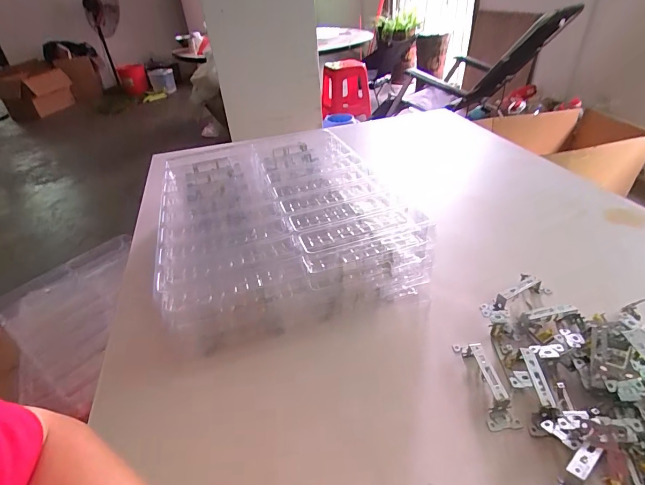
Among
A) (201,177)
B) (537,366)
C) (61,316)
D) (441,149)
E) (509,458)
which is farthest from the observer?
(441,149)

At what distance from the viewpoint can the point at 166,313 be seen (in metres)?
0.406

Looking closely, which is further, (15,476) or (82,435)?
(82,435)

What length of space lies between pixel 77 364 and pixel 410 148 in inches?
42.63

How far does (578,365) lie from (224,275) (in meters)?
0.411

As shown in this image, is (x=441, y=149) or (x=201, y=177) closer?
(x=201, y=177)

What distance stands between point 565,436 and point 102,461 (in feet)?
1.330

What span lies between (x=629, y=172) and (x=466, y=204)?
148.9cm

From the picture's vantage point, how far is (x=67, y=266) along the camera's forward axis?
0.911m

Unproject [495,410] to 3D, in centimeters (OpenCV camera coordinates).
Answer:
(17.8, 17.3, 37.9)

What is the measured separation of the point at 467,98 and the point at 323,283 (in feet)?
8.000

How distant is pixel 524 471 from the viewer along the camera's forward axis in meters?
0.335

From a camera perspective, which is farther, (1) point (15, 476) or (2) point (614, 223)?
(2) point (614, 223)

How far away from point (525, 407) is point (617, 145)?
1950 mm

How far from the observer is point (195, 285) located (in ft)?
1.438

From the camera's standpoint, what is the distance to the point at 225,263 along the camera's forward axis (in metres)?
0.480

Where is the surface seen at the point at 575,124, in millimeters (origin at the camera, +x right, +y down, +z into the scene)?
(1552, -726, 2261)

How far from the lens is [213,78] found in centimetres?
196.7

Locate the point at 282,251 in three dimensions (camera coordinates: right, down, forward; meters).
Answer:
(-0.053, 0.013, 0.492)

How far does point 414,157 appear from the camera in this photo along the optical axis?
49.73 inches

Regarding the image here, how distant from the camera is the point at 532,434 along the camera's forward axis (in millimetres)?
360

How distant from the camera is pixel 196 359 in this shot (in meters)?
0.466

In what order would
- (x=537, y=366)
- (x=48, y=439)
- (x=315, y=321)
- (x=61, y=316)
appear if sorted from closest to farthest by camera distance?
1. (x=48, y=439)
2. (x=537, y=366)
3. (x=315, y=321)
4. (x=61, y=316)
